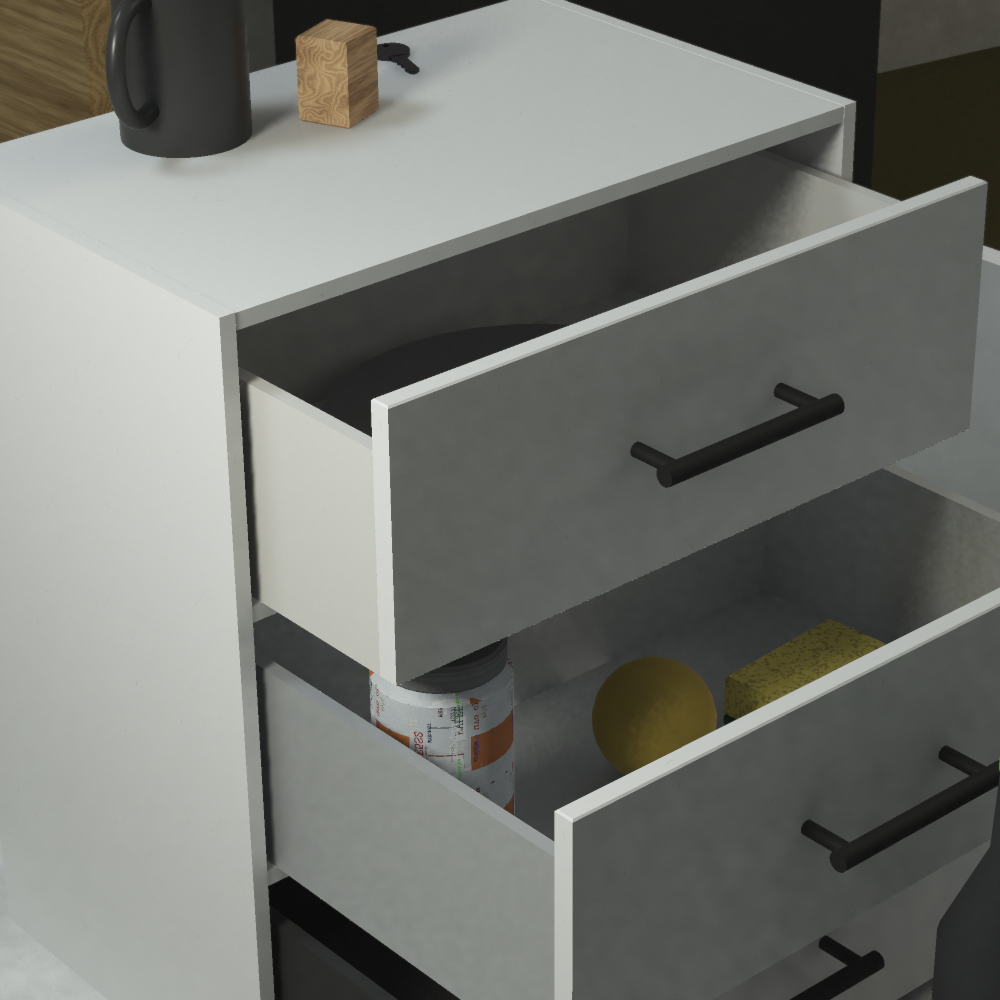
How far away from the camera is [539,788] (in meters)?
1.541

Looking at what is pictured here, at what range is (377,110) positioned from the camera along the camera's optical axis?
1.570m

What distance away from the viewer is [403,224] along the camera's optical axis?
1426 mm

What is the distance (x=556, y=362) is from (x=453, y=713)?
18.3cm

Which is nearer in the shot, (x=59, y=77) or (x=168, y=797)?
(x=168, y=797)

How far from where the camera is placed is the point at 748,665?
1591 mm

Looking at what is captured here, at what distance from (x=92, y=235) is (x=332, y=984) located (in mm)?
401

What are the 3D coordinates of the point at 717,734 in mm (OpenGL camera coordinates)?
(100, -108, -1322)

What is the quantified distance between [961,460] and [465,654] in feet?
2.619

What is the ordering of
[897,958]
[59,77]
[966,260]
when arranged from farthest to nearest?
[59,77]
[897,958]
[966,260]

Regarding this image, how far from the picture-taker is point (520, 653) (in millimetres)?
1603

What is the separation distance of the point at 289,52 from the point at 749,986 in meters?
3.035

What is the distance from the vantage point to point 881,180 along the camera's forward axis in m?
5.094

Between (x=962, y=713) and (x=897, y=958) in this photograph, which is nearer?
(x=962, y=713)

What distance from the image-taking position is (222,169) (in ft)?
4.904

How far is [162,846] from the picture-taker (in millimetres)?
1542

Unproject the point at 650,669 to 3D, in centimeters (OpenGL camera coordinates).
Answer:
(7.9, -8.9, -152.0)
